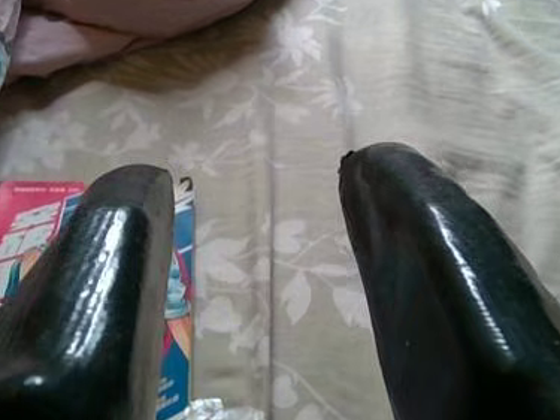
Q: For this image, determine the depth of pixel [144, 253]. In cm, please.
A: 7 centimetres
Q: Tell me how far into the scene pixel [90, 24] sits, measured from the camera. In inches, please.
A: 22 inches
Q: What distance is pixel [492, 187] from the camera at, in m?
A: 0.51 metres
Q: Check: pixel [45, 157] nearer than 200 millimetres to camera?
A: no
